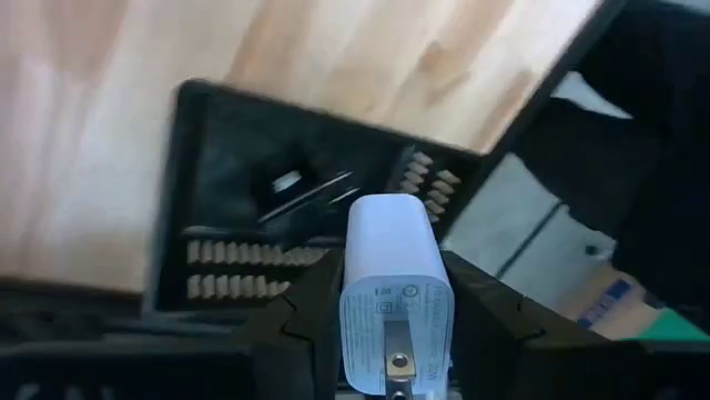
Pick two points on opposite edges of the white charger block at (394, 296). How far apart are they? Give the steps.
Physical size: about 2.5 cm
Opposite edges: (341, 296), (453, 296)
Size in the image = 453 - 341 = 112 px
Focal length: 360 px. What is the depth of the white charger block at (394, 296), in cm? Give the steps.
Depth = focal length * physical size / size in the image = 360 * 2.5 / 112 = 8.0 cm
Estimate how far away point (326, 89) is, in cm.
19.7
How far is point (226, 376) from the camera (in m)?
0.035
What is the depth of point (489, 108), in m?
0.260
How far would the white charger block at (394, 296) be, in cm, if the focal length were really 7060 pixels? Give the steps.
Depth = focal length * physical size / size in the image = 7060 * 2.5 / 112 = 157.6 cm
